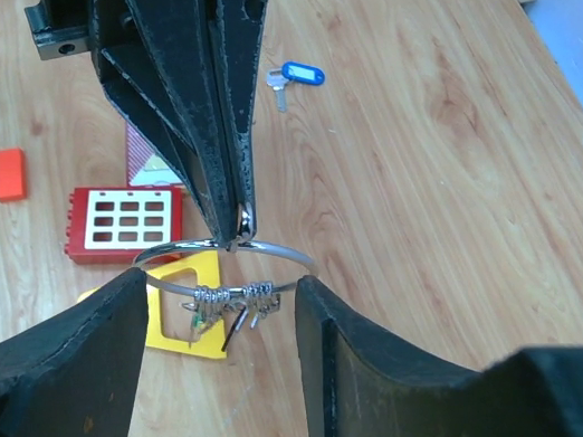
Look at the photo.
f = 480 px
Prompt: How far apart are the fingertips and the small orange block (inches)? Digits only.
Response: 15.1

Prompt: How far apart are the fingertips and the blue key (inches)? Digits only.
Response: 16.5

